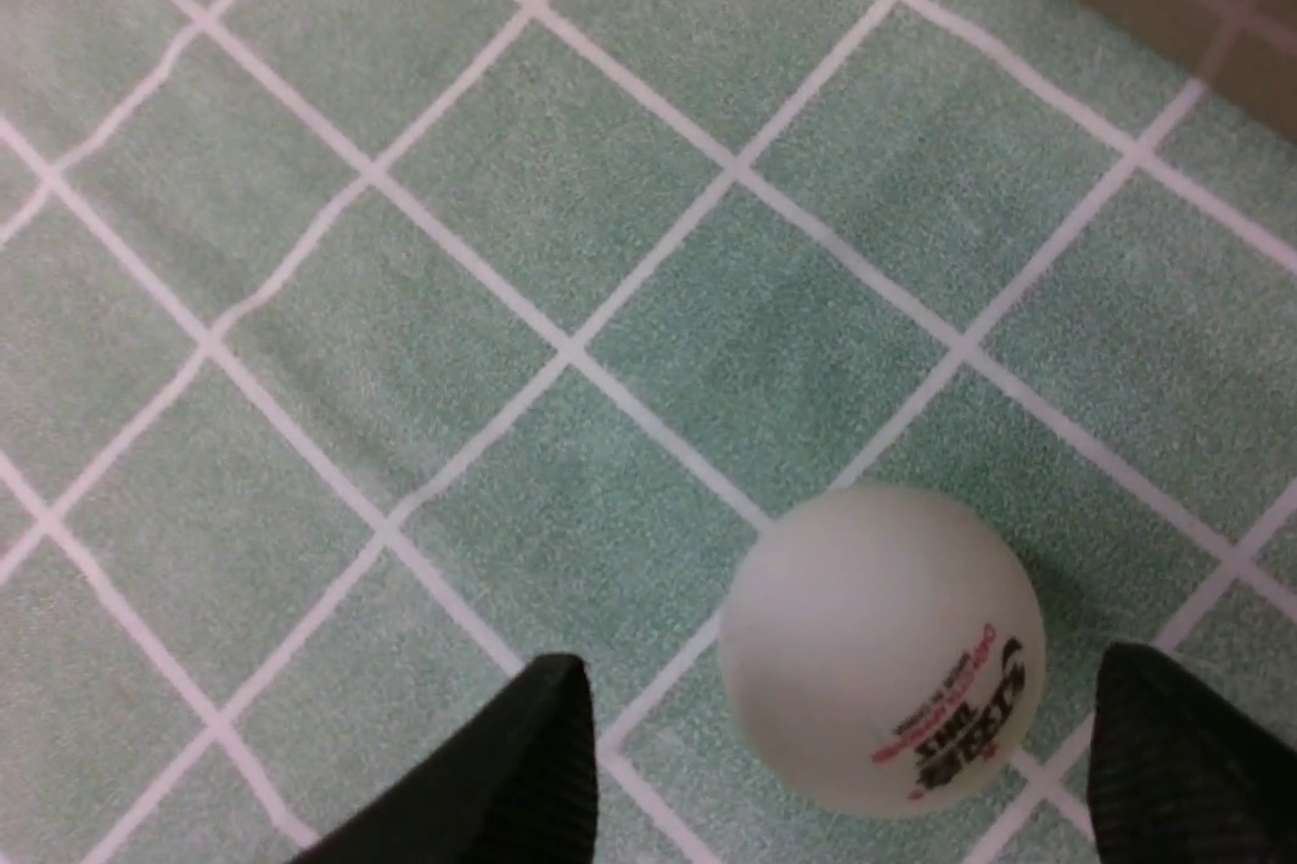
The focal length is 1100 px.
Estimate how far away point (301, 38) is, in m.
0.207
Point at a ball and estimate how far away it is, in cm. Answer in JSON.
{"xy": [879, 677], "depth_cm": 12.1}
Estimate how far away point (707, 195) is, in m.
0.184
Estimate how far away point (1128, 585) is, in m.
0.157
